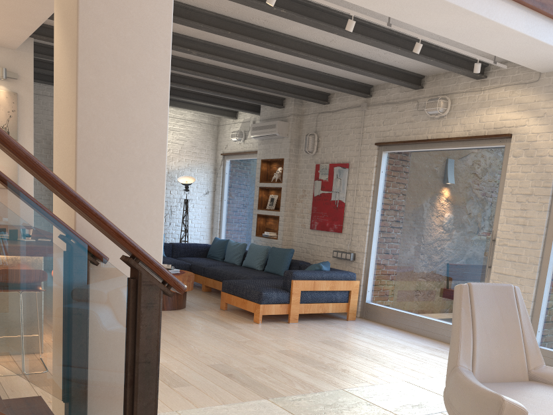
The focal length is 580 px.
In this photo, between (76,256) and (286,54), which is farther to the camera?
(286,54)

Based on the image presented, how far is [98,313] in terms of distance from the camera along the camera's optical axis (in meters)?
1.93

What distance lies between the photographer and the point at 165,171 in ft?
10.0

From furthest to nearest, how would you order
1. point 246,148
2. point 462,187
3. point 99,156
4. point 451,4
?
point 246,148 > point 462,187 > point 451,4 > point 99,156

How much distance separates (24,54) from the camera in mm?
6638

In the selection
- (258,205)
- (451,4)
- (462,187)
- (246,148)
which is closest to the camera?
(451,4)

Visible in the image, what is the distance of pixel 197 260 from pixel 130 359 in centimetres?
770

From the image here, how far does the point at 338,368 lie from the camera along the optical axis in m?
5.00

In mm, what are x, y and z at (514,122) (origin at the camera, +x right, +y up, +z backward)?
(2417, 846, -6097)

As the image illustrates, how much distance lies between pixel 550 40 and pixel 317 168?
4149 millimetres

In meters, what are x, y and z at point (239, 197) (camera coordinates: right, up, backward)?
(-0.69, 0.16, -10.97)

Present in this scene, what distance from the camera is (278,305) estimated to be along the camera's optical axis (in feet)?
22.6

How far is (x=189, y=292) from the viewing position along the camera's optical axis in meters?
8.89

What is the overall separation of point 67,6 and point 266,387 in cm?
276

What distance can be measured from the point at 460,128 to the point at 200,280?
4.53 m

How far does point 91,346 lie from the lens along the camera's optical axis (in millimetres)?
1916

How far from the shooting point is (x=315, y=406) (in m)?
3.89

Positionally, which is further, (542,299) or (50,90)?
(50,90)

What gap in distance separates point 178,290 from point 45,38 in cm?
547

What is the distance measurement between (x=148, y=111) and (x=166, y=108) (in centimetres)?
9

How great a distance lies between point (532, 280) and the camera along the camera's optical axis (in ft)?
18.6

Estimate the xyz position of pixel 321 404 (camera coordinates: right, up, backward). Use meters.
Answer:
(0.32, -1.39, -3.94)

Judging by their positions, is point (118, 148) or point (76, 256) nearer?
point (76, 256)
